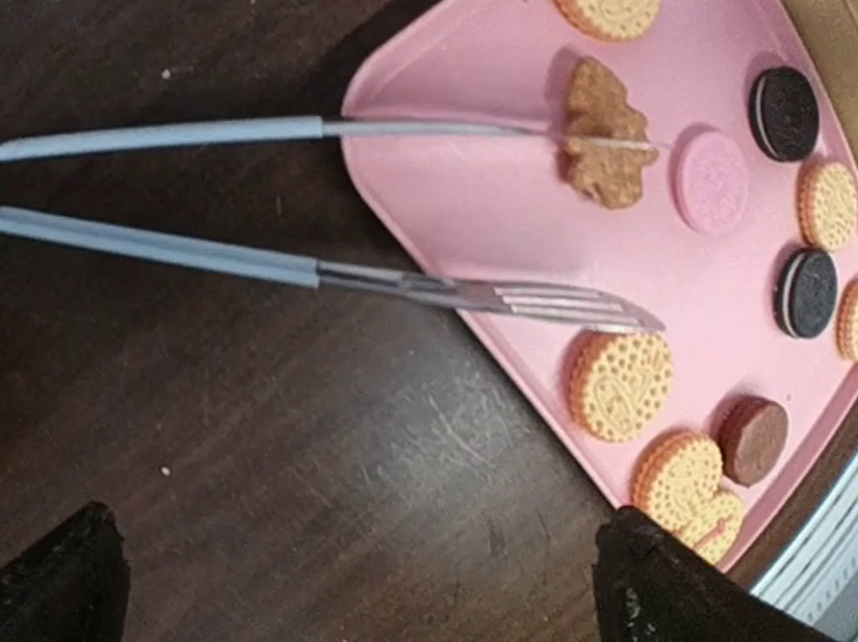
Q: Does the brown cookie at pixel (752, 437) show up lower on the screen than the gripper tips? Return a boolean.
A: False
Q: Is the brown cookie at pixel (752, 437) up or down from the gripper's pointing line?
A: Down
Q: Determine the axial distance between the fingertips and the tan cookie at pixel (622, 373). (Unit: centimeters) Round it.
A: 10 centimeters
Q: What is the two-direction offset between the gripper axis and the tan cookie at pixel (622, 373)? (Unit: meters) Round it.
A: 0.10 meters right, 0.04 meters down
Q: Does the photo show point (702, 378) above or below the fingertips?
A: Above
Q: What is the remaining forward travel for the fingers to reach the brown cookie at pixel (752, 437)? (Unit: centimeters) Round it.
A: 10 centimeters
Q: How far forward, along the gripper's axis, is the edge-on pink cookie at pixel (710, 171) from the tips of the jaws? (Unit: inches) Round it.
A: 6 inches
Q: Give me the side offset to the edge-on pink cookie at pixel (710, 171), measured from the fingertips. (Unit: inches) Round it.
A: 6 inches right
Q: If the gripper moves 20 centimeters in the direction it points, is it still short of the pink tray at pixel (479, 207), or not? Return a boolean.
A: False
